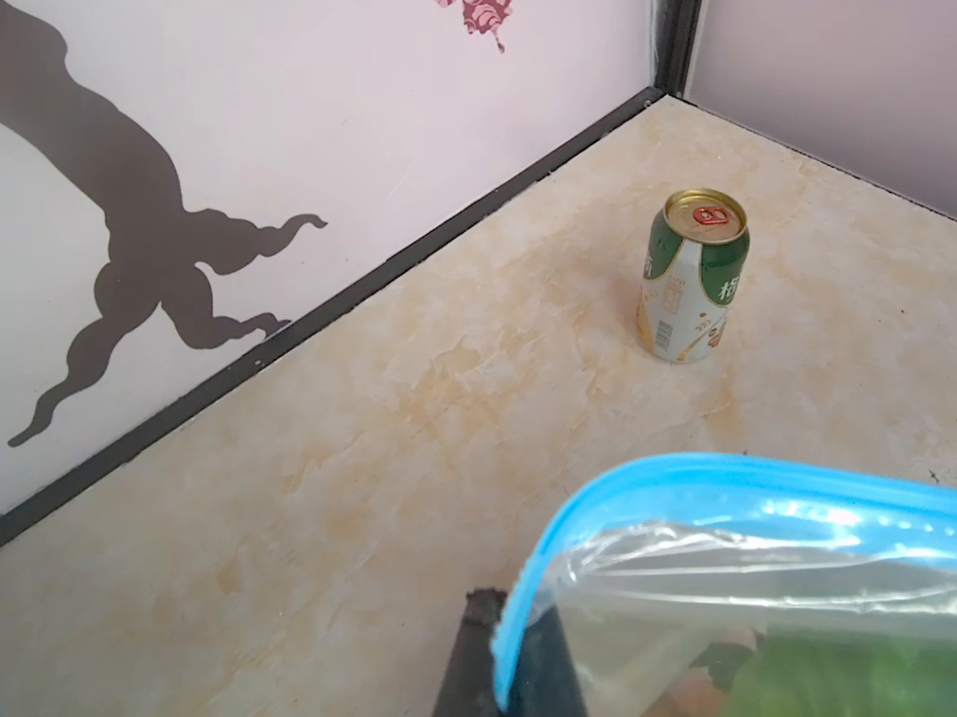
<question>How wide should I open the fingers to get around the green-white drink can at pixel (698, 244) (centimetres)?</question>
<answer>Close to 6.1 cm.</answer>
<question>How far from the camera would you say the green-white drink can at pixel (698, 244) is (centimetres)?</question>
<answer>About 39.9 cm.</answer>
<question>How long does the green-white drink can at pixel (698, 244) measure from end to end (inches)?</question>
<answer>Around 4.7 in, longest side.</answer>
